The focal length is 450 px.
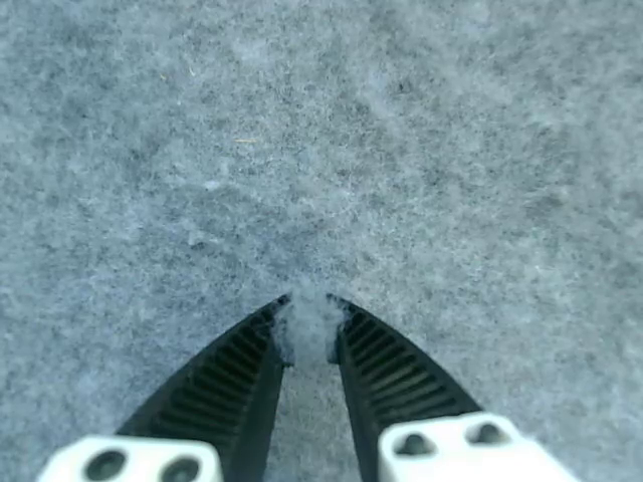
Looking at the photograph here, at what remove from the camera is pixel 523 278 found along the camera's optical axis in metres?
0.13

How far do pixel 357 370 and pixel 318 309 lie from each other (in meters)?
0.03

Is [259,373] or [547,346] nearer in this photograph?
[259,373]

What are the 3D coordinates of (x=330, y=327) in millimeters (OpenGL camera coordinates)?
(2, -24, -122)

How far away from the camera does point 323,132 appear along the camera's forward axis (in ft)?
0.43

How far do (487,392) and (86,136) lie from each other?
139mm

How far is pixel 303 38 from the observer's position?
0.438 feet

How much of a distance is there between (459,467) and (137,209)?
4.36 inches

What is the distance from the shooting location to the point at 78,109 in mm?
138

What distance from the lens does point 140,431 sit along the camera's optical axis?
77mm

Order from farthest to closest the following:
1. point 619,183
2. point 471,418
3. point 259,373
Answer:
point 619,183 → point 259,373 → point 471,418

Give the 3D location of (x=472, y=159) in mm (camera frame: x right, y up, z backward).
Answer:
(43, 23, -129)

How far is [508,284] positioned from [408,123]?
54 mm

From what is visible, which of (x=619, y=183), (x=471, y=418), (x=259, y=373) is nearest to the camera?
(x=471, y=418)

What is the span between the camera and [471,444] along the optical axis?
2.79 inches

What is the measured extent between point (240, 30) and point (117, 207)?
0.210 ft

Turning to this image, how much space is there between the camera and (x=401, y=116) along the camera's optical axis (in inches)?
5.16

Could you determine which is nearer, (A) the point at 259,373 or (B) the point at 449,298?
(A) the point at 259,373

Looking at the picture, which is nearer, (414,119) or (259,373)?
(259,373)

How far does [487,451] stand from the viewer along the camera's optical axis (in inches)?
2.70

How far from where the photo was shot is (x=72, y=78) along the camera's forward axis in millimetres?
138

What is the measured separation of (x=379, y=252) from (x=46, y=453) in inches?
4.57

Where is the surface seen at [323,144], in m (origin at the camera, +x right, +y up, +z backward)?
(0.001, 0.028, -0.132)
